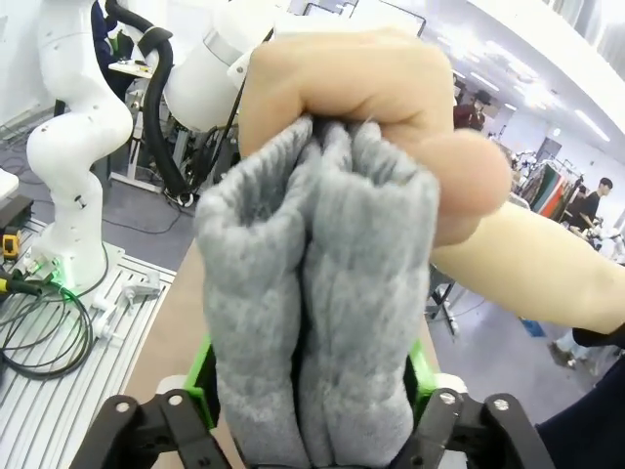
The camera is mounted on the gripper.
relative depth point column 187, row 227 wrt point column 62, row 75 ... 1.772m
point column 526, row 117 to point column 62, row 75 dist ... 6.284m
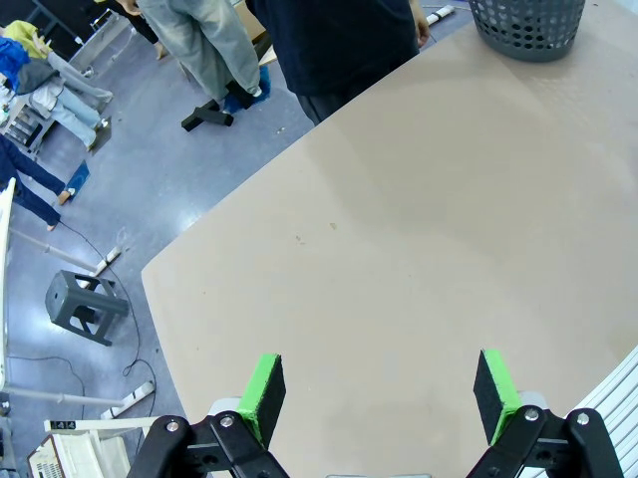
relative depth point column 50, row 140 wrt point column 362, row 450 ... 3.135m
point column 76, row 198 to point column 99, row 21 dist ... 2.815m
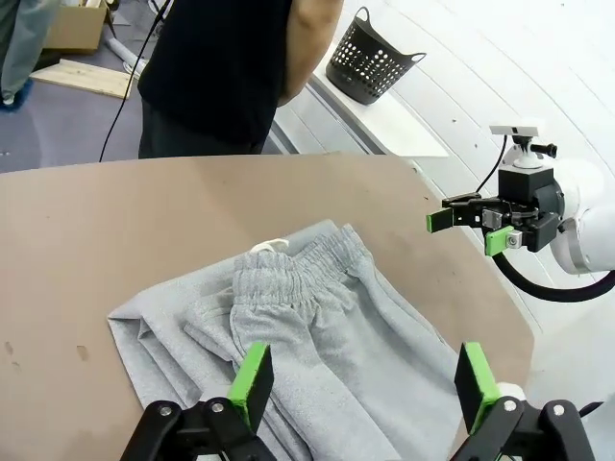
point column 322, row 66 to point column 445, row 146 dist ... 0.981m
